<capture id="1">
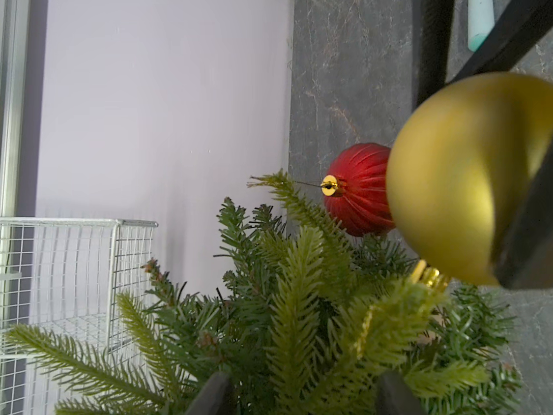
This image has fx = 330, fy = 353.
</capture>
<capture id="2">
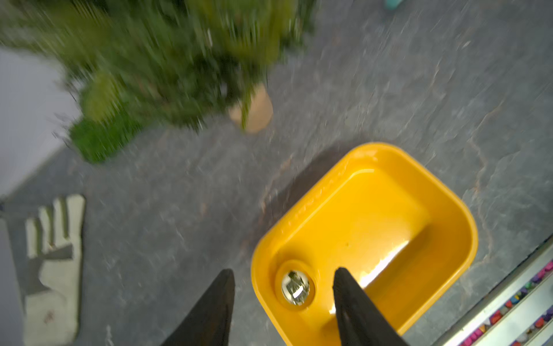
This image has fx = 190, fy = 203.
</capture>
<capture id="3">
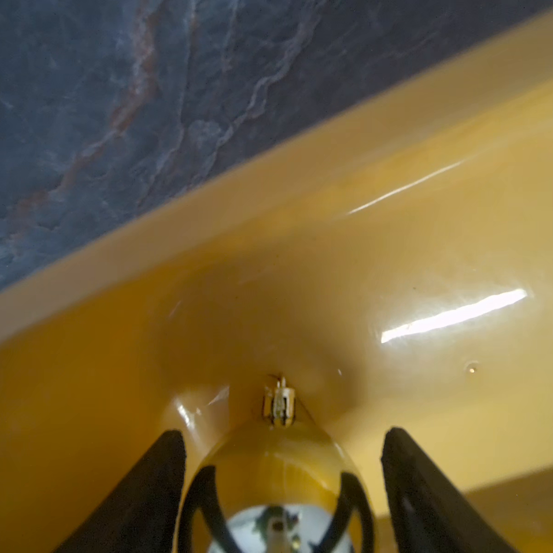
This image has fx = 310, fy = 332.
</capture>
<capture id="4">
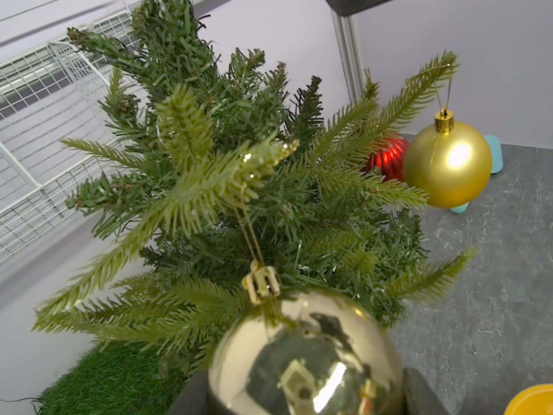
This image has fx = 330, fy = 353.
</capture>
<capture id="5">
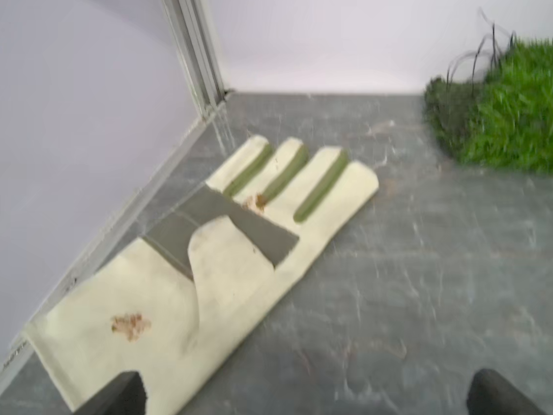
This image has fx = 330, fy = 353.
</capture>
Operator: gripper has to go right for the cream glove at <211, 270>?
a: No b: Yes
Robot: a
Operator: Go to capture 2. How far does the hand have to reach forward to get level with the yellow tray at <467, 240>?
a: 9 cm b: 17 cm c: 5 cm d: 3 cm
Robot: a
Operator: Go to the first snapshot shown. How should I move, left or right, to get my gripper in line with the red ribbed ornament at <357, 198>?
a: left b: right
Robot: b
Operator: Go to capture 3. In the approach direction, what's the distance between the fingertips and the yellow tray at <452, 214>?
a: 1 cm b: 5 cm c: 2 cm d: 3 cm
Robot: d
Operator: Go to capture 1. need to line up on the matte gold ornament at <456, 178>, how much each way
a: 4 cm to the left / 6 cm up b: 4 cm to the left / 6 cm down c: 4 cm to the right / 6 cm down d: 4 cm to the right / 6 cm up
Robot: d
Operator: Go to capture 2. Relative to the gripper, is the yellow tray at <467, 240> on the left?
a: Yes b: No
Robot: b
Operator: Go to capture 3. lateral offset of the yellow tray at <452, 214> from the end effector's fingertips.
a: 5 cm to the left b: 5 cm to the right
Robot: b
